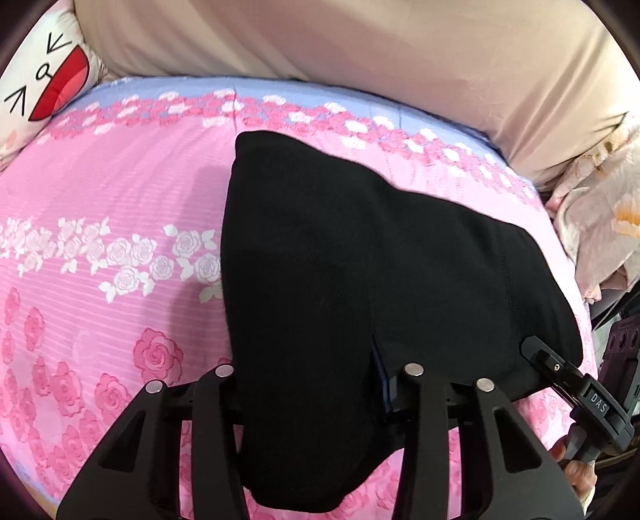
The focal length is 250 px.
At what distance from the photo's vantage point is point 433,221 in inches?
7.80

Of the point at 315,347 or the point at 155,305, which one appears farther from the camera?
the point at 155,305

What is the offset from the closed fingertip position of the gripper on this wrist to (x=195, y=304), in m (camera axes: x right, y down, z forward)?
(-0.084, -0.005, 0.020)

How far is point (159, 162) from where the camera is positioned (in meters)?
0.209

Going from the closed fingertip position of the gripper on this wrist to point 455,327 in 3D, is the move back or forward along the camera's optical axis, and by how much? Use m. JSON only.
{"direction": "forward", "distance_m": 0.027}

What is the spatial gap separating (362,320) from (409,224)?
109 millimetres

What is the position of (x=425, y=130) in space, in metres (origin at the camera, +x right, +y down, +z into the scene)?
(0.211, -0.259, 0.407)

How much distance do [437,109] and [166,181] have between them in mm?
505

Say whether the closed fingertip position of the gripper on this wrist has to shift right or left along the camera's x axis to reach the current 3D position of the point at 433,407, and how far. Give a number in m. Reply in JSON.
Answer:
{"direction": "right", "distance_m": 0.035}

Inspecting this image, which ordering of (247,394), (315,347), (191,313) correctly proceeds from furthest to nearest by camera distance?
(191,313)
(315,347)
(247,394)

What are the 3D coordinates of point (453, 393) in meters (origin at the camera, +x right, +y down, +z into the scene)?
(0.049, 0.048, 0.070)

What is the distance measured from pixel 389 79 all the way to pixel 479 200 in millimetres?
261

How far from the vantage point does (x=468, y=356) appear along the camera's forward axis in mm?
147

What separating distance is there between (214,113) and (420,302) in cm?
34.4

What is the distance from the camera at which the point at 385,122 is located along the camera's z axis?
37.9 centimetres

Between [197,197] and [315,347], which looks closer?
[315,347]

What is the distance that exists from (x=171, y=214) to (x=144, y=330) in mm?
101

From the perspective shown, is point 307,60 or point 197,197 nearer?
point 197,197

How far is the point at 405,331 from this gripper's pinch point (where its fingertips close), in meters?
0.061

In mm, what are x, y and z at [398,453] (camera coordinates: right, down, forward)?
(55, 134, 125)

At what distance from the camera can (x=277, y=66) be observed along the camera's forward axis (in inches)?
13.53

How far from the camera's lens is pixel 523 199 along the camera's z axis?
416mm

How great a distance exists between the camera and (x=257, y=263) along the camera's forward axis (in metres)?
0.119

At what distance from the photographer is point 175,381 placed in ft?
0.393

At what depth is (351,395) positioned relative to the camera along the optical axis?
0.301 feet

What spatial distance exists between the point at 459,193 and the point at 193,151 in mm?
365

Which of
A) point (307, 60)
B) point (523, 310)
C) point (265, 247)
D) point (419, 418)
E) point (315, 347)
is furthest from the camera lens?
point (307, 60)
